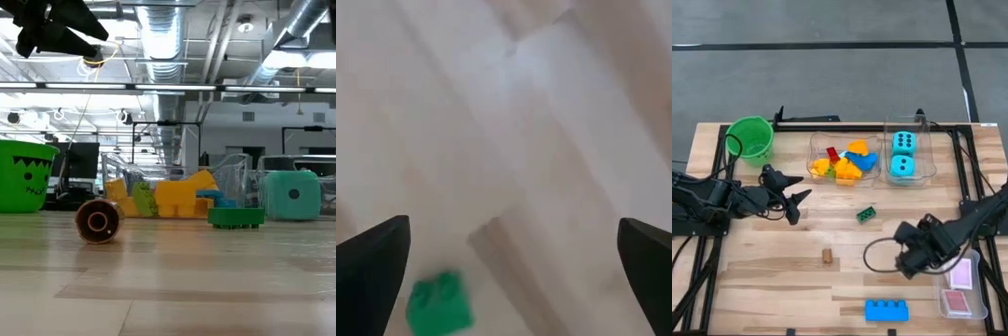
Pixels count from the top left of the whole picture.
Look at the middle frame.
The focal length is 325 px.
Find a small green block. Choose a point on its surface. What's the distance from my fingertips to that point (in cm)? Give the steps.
Where the fingertips would meet: pixel (516, 229), depth: about 10.9 cm
Small green block: pixel (438, 308), depth: about 16.8 cm
Forward = object depth - fingertip depth = 16.8 - 10.9 = 5.9 cm
Right of the fingertips: about -3.5 cm
Down from the fingertips: about 5.1 cm
Straight-line distance = sqrt(forward^2 + right^2 + down^2) = sqrt(5.9^2 + (-3.5)^2 + 5.1^2) = 8.5 cm
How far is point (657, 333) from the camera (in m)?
0.086
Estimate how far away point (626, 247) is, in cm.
10.1
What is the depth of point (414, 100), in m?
0.189
